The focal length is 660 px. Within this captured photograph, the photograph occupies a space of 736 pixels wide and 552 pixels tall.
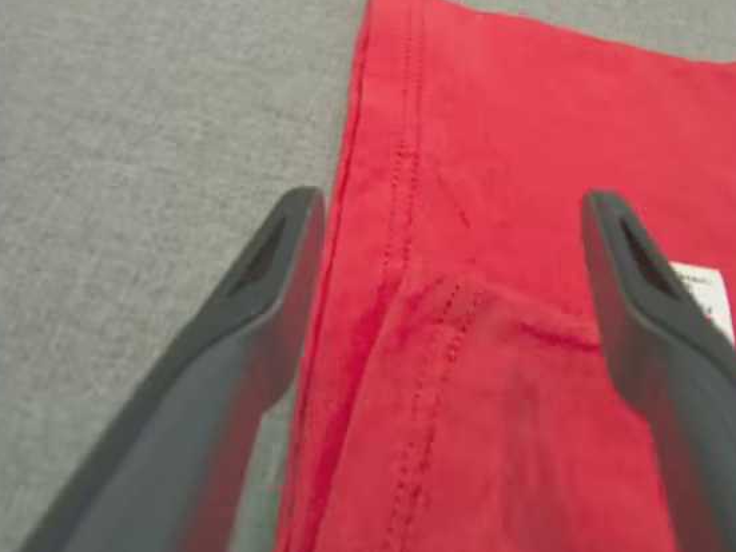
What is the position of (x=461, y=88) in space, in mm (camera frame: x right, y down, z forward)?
(29, -57, 191)

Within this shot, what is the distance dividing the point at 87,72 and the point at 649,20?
0.665 ft

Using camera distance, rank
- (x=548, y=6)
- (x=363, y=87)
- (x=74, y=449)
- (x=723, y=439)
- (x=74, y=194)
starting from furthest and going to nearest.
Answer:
(x=548, y=6), (x=363, y=87), (x=74, y=194), (x=74, y=449), (x=723, y=439)

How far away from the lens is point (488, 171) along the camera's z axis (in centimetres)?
17.7

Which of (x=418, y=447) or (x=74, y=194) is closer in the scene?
(x=418, y=447)

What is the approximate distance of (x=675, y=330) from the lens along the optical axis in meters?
0.076

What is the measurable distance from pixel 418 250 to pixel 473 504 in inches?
2.26

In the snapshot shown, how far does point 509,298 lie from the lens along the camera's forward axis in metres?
0.153

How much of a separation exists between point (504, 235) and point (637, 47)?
114 mm

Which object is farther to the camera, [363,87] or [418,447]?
[363,87]

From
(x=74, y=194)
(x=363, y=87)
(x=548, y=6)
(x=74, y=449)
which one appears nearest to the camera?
(x=74, y=449)

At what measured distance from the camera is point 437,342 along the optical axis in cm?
14.6

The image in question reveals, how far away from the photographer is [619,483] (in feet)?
0.452

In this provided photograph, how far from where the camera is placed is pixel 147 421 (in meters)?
0.071

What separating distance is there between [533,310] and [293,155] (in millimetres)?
74

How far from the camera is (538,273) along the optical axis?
16.2 centimetres

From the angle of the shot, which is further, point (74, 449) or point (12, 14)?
point (12, 14)

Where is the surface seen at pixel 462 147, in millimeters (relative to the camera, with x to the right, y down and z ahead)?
(27, -36, 179)

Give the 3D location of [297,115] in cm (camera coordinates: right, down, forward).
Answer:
(-2.0, -4.5, 18.1)

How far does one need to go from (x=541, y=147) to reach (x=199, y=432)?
14.4 centimetres

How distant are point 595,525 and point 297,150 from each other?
0.113 meters

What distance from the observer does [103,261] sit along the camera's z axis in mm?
152

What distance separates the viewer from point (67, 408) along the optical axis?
13.7 cm
